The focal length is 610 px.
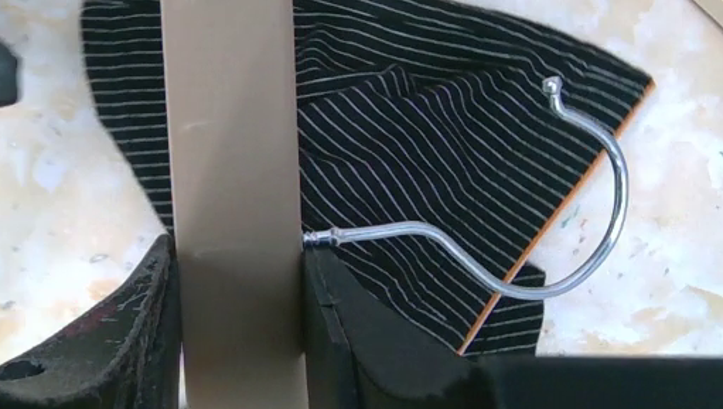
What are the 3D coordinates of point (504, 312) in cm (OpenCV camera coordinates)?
(5.5, 4.2, 25.4)

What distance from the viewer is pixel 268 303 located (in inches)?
5.22

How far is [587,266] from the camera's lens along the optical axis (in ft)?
0.845

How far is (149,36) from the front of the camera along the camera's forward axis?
0.760 feet

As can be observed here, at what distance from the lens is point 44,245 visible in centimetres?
23.6

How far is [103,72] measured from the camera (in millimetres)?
235

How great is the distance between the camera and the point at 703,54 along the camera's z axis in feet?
0.862

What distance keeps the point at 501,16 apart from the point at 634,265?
0.111 metres

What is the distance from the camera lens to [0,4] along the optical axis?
0.233m

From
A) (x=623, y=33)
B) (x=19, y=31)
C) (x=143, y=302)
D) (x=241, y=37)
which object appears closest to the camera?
(x=143, y=302)

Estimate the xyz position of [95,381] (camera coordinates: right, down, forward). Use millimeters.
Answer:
(-29, 20, 65)

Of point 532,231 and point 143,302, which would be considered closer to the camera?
point 143,302

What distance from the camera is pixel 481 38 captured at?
0.812ft

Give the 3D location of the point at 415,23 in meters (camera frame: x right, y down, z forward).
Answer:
(0.020, -0.072, 0.245)

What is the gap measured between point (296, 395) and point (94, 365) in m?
0.070

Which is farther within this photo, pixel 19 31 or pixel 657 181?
pixel 657 181

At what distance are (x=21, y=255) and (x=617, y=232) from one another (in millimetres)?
240

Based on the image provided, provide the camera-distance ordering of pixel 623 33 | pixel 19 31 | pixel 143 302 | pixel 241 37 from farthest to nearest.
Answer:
pixel 623 33 → pixel 19 31 → pixel 241 37 → pixel 143 302

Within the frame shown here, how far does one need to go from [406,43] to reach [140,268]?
16.1 centimetres

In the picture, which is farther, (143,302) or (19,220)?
(19,220)

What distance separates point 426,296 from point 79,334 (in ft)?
0.581

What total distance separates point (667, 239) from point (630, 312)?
0.032 meters

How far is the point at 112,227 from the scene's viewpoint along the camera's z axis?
238mm
